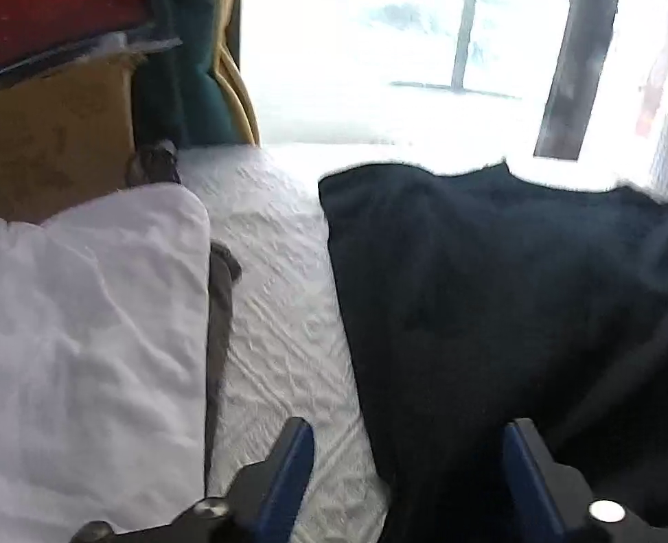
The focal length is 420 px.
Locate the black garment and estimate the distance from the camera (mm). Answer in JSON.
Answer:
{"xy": [551, 307], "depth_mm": 226}

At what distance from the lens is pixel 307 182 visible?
38.6 centimetres

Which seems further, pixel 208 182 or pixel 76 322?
pixel 208 182

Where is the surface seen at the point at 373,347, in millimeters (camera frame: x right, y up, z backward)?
(20, -39, -214)

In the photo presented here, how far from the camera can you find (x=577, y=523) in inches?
2.33

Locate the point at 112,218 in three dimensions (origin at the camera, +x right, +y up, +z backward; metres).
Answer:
(-0.157, 0.041, -0.270)

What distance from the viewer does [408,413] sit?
171mm

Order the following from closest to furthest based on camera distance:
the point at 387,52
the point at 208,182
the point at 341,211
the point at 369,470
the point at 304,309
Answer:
the point at 369,470 < the point at 304,309 < the point at 341,211 < the point at 208,182 < the point at 387,52

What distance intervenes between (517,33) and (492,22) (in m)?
0.042

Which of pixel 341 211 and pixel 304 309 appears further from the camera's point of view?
pixel 341 211

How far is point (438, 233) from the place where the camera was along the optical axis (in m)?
0.275

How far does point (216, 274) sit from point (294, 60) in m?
0.337

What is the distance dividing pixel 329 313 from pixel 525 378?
0.117m

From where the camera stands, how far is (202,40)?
35.2 centimetres

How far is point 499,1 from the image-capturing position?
436mm

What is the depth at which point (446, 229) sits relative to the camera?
0.913 feet

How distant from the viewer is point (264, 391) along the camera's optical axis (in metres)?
0.198

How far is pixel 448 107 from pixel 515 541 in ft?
1.760
